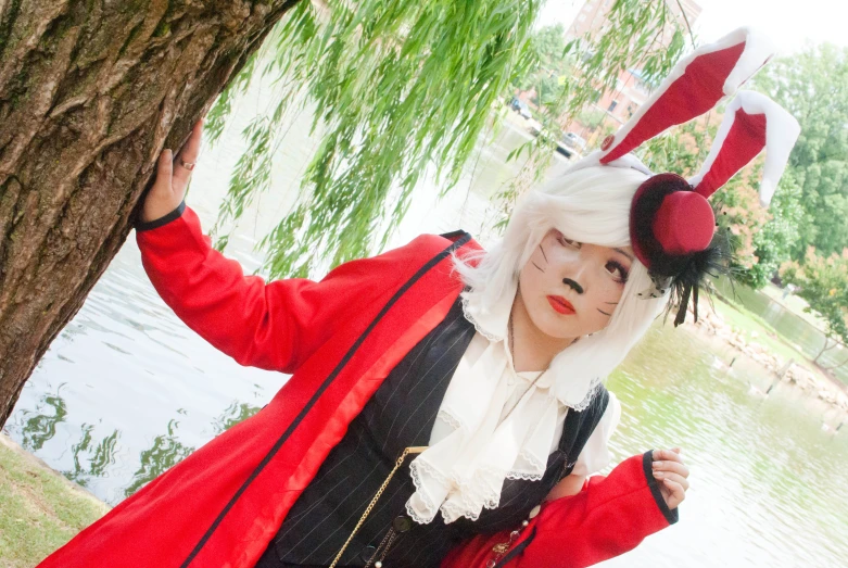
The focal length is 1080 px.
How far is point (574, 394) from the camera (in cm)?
121.6
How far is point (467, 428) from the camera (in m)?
1.155
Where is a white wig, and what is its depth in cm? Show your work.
Location: (581, 223)
Edges: (559, 177), (590, 401)
Span in the image = √((590 − 559)² + (401 − 177)²) = 226 px
Actual span ≈ 25.5 cm
Distance from the camera = focal length × actual span / span in the image = 1080 × 25.5 / 226 = 121.9 cm
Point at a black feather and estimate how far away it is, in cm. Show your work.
Location: (698, 275)
Edges: (674, 326), (728, 231)
Span in the image = √((728 − 674)² + (326 − 231)²) = 109 px
Actual span ≈ 12.1 cm
Distance from the camera = focal length × actual span / span in the image = 1080 × 12.1 / 109 = 119.9 cm
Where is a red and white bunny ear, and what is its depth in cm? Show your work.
Location: (693, 88)
Edges: (599, 158), (764, 38)
Span in the image = √((764 − 599)² + (158 − 38)²) = 204 px
Actual span ≈ 21.9 cm
Distance from the camera = focal length × actual span / span in the image = 1080 × 21.9 / 204 = 115.9 cm
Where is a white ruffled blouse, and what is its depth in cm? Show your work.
Location: (495, 429)
Edges: (426, 522), (532, 373)
Span in the image = √((532 − 426)² + (522 − 373)²) = 183 px
Actual span ≈ 20.1 cm
Distance from the camera = focal length × actual span / span in the image = 1080 × 20.1 / 183 = 118.6 cm
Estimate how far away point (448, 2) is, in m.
1.431
